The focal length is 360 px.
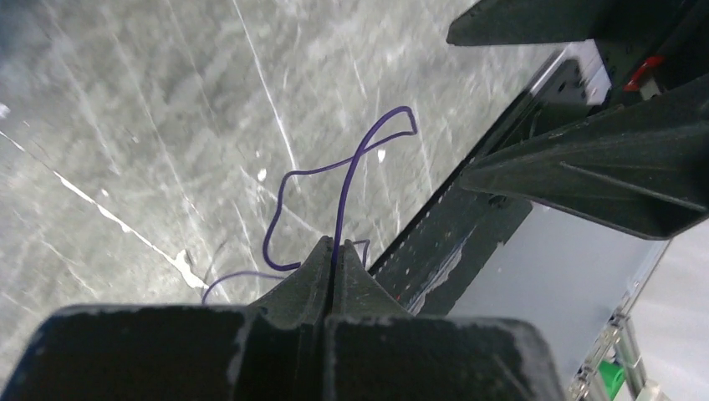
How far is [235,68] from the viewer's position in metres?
0.239

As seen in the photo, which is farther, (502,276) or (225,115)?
(502,276)

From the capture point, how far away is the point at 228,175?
0.251 m

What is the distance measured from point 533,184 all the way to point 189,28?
0.214 m

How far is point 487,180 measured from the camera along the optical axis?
0.143m

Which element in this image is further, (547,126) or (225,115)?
(547,126)

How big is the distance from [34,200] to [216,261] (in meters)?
0.108

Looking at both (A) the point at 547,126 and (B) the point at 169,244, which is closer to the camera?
(B) the point at 169,244

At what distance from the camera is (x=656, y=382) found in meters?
0.801

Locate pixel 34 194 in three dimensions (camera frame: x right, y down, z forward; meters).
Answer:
(-0.177, -0.005, 0.198)

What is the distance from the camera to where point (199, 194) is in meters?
0.243

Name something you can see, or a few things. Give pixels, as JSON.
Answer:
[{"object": "thin purple cable", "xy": [351, 167]}]

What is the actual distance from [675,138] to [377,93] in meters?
0.218

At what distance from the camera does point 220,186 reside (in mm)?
249

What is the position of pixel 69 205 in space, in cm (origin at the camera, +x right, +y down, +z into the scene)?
(-16.5, 0.2, 20.7)

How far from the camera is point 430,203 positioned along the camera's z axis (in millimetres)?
363

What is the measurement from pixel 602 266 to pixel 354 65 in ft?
1.843

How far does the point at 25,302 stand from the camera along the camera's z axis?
0.673 ft
